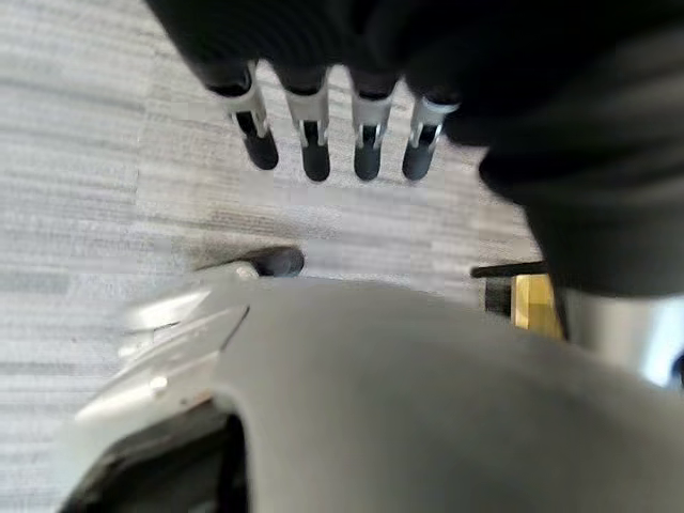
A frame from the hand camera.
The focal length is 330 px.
Say how much deeper the spot at pixel x=392, y=350 sits than the spot at pixel x=641, y=487. (Unit: centimetres)
Answer:
The depth offset of the spot at pixel x=392, y=350 relative to the spot at pixel x=641, y=487 is 3.7 centimetres.
Range to the spot at pixel x=547, y=344? (Unit: centimetres)
Answer:
As far as I can tell, the spot at pixel x=547, y=344 is 9.6 centimetres from the camera.
Which of these is closer to the viewer: the spot at pixel x=319, y=105 or the spot at pixel x=580, y=247?
Answer:
Comparing the spot at pixel x=319, y=105 and the spot at pixel x=580, y=247, the smaller distance from the camera belongs to the spot at pixel x=580, y=247.
How far back from the lens is the spot at pixel x=532, y=486? (Unit: centimetres)
Answer:
Seen from the camera, the spot at pixel x=532, y=486 lies at a depth of 6.3 centimetres.
how far away is the spot at pixel x=525, y=345 from the camera in this shot
(Unit: centimetres)
Answer:
The spot at pixel x=525, y=345 sits 9.5 centimetres from the camera.
